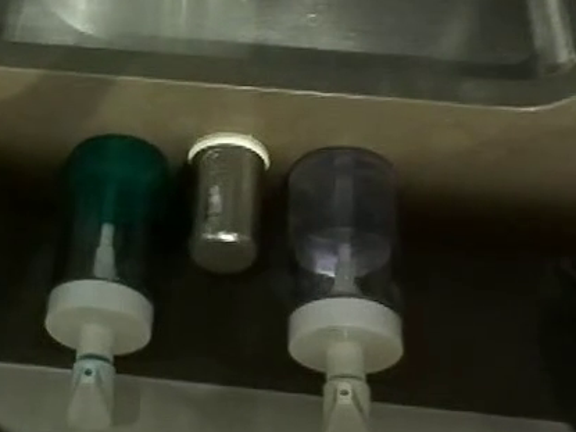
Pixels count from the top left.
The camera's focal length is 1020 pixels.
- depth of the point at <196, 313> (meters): 0.586
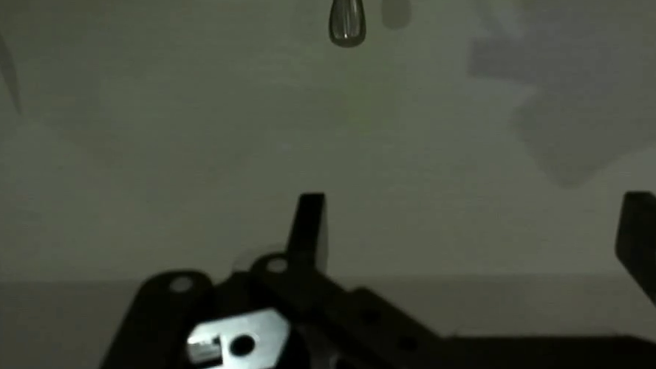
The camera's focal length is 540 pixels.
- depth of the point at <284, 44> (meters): 0.515
